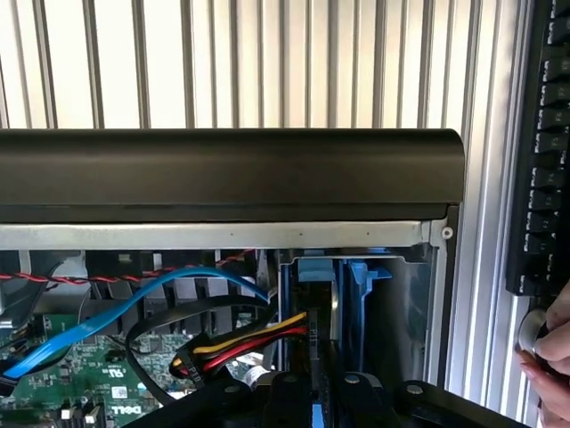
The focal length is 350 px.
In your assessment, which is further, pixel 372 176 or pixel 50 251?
pixel 50 251

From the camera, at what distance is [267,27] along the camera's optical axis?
29.0cm

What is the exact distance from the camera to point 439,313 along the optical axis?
0.152 metres

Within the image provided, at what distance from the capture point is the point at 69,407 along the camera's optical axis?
0.307 m

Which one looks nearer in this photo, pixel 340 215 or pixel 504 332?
pixel 340 215

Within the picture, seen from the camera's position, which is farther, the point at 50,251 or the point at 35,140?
the point at 50,251

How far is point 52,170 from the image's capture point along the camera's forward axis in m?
0.137

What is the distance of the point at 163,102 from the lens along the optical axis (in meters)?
0.298

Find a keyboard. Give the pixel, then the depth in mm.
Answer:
[543, 152], 286 mm

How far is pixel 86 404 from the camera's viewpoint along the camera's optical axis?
31.2 cm

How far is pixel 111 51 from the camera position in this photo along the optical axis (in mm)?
289

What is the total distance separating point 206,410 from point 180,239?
0.236ft

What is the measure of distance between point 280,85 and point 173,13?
0.105 metres

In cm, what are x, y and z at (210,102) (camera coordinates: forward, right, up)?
(29.9, -6.3, 9.8)

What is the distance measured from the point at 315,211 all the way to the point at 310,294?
44 mm

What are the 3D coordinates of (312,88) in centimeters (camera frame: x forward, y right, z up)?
(29.9, 2.4, 11.1)

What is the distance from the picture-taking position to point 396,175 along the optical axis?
0.140 meters

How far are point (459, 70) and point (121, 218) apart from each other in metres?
0.298
